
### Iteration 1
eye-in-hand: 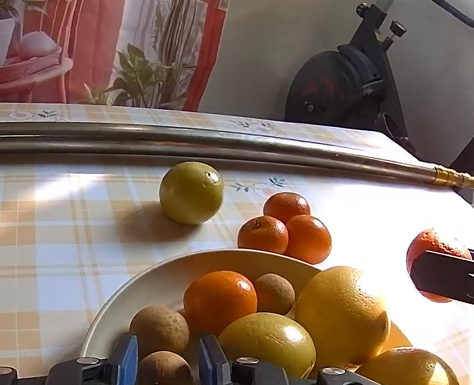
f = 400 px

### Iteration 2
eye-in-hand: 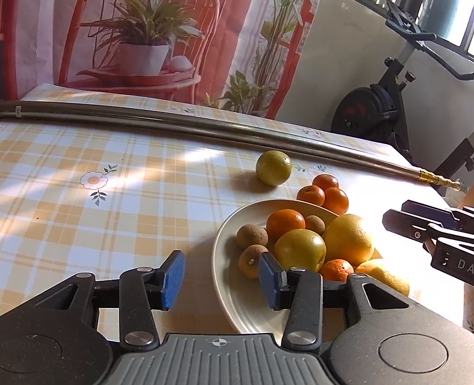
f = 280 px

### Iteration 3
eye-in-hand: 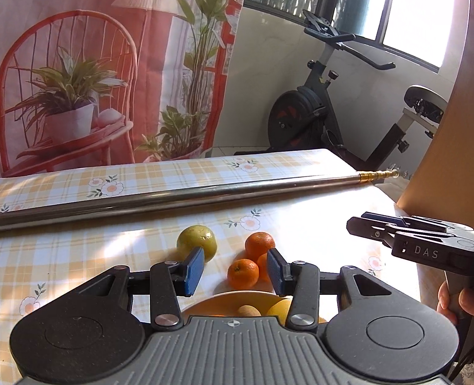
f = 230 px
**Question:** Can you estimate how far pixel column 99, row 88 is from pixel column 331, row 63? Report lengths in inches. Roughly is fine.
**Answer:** 50in.

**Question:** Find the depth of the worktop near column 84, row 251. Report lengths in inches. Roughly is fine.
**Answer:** 9in.

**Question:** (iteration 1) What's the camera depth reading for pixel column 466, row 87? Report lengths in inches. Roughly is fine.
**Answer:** 45in.

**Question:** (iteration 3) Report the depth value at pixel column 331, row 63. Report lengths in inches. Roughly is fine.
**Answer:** 45in.

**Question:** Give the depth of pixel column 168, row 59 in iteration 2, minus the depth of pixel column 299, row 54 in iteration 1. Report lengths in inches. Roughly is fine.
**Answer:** -36in.

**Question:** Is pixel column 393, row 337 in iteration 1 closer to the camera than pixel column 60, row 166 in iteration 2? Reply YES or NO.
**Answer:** YES.

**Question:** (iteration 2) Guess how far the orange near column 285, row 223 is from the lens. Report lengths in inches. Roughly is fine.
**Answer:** 10in.

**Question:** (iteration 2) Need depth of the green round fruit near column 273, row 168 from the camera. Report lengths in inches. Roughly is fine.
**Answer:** 13in.

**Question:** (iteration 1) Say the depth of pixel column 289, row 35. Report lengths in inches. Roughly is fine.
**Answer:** 60in.

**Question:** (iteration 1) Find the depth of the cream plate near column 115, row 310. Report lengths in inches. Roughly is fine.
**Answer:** 7in.

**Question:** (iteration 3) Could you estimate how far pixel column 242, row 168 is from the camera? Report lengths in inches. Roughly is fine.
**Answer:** 18in.

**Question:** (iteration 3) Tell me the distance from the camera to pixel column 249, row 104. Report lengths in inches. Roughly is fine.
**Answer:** 56in.

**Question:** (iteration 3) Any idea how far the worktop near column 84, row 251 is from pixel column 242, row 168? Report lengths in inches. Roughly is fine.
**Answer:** 13in.

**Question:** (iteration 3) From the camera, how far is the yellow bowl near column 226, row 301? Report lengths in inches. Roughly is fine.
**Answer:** 8in.

